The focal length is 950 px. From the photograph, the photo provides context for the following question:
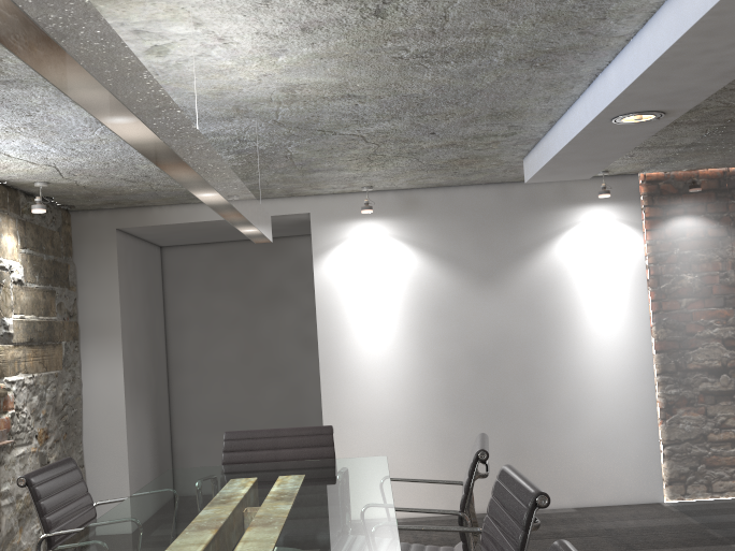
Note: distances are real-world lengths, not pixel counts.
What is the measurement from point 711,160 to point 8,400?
12.7ft

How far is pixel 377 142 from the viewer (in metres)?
4.68

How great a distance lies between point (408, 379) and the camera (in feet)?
20.5

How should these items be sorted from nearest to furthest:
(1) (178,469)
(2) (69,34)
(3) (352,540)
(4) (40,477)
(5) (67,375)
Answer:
1. (2) (69,34)
2. (3) (352,540)
3. (4) (40,477)
4. (1) (178,469)
5. (5) (67,375)

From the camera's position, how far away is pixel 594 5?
9.35ft

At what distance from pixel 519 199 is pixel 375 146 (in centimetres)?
181

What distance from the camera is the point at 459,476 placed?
6.20 meters

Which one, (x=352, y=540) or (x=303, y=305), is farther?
(x=303, y=305)

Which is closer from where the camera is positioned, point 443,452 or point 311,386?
point 443,452

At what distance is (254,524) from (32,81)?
1689 millimetres

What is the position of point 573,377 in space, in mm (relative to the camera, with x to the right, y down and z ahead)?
(1342, 667, 6237)

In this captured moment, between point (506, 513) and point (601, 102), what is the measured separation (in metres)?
1.87

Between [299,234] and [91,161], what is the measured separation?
3.04 meters

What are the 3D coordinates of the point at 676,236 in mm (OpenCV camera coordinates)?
(1814, -227, 5637)

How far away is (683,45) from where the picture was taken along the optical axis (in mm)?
2844

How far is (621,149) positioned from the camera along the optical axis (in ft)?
15.0

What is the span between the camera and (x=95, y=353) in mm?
6246

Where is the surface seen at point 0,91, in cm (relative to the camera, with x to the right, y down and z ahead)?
(-129, -64, 333)

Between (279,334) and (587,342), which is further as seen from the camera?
(279,334)

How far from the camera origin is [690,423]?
5.59 m

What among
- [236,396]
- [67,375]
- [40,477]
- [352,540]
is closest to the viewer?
[352,540]

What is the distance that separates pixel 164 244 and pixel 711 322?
4207 mm

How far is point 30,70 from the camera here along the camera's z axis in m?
3.11
